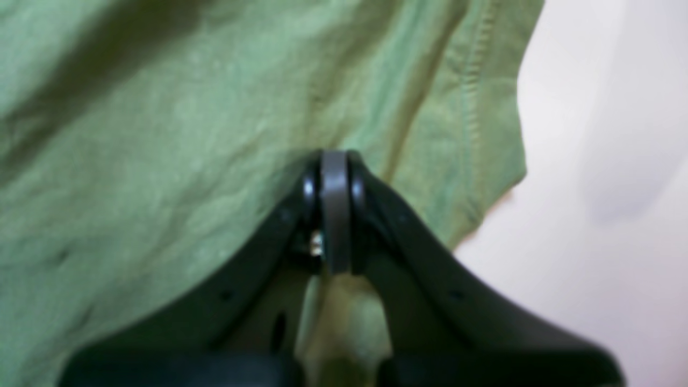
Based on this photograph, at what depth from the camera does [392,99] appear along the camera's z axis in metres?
0.11

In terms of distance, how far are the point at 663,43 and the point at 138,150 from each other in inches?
9.71

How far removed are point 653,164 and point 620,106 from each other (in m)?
0.04

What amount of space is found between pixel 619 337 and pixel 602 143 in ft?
0.42

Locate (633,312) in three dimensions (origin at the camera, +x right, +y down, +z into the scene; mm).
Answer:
(179, 73, 179)

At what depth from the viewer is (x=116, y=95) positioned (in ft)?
0.33

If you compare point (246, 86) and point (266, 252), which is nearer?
point (266, 252)

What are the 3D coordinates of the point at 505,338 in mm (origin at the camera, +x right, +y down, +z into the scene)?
(27, 24, 49)

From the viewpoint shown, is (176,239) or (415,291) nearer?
(415,291)

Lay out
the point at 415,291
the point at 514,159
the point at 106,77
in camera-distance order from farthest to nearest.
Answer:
the point at 514,159
the point at 106,77
the point at 415,291

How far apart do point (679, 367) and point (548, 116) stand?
0.767 feet

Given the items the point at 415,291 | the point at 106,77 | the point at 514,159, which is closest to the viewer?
the point at 415,291

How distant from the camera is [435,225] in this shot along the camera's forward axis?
123 millimetres

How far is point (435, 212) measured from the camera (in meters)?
0.12

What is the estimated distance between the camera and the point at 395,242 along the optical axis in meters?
0.07

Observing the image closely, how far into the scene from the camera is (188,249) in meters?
0.11

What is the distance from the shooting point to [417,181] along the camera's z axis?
123 millimetres

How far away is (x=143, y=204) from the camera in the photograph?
0.11m

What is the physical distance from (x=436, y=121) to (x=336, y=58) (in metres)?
0.05

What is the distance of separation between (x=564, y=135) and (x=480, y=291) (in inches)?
4.73

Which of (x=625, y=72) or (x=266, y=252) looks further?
(x=625, y=72)

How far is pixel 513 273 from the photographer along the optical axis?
0.15 metres

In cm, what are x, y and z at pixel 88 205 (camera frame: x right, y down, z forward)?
(-8.9, 0.4, 10.2)
